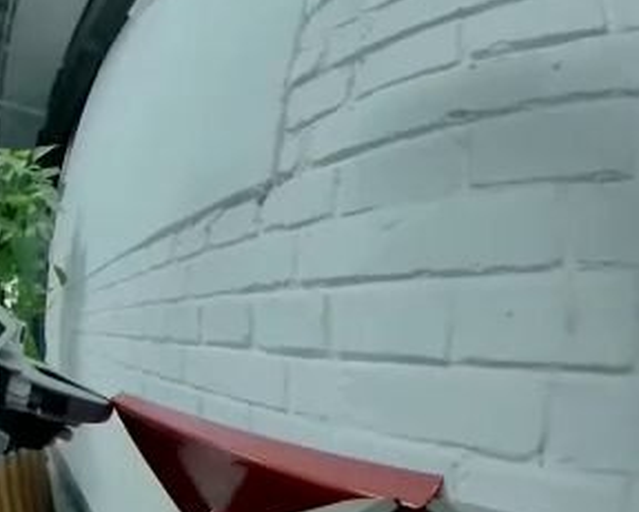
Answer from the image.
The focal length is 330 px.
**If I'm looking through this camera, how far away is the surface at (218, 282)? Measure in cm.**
44.9 cm.

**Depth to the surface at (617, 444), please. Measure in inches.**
The depth is 4.7 in.

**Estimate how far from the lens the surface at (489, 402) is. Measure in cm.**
18.3 cm, roughly.

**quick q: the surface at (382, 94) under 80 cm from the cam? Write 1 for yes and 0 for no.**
1

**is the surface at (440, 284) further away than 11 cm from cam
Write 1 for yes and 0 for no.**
1

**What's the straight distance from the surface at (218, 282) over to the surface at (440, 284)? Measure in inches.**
Roughly 12.2 in.

